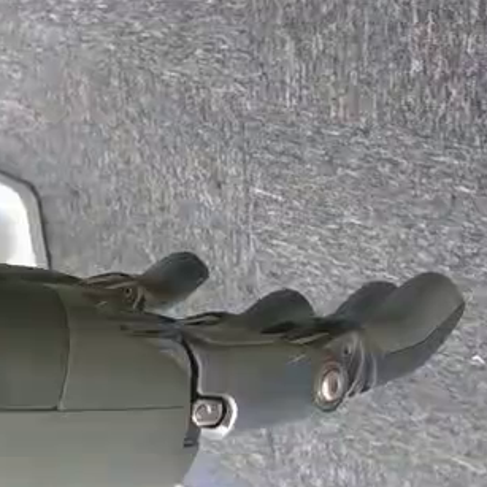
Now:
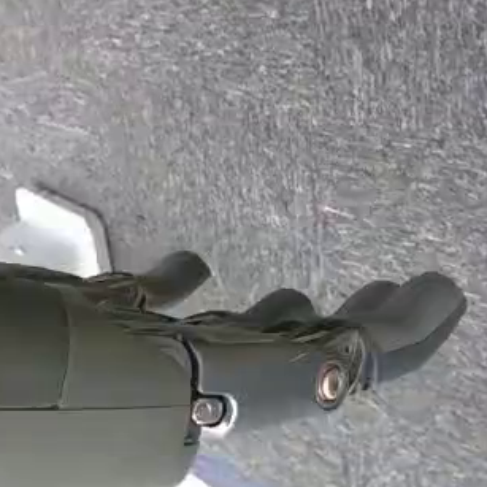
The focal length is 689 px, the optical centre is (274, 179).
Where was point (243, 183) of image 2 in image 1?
[177, 162]
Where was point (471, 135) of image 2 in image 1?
[394, 126]
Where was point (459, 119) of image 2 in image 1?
[383, 111]
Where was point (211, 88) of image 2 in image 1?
[148, 68]
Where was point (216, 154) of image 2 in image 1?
[152, 133]
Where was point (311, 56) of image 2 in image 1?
[246, 42]
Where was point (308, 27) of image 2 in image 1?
[244, 15]
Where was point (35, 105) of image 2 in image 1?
out of view
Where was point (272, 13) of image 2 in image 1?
out of view
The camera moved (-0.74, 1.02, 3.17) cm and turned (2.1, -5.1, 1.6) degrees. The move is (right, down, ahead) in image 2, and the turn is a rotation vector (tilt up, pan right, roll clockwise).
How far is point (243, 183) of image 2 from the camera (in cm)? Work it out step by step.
Match in image 1: (177, 162)
Lens distortion: small
With the camera's turn undone = (177, 162) rotated by (-2.1, 5.1, -1.6) degrees = (239, 189)
Disparity in y = 189 − 183 = 6 px, too small to triangulate
Depth by eye ≈ 100.5 cm
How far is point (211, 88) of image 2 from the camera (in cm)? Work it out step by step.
Match in image 1: (148, 68)
Lens distortion: small
With the camera's turn undone = (148, 68) rotated by (-2.1, 5.1, -1.6) degrees = (208, 98)
Disparity in y = 98 − 88 = 10 px
Pixels from centre = 98 − 179 = -81 px
Depth = (focal length × move down − pixels from centre × move ahead) / disparity = (689 × 1.02 − (-81) × 3.17) / 10 = (702.78 − (-256.77)) / 10 = 959.55 / 10 = 96.0 cm
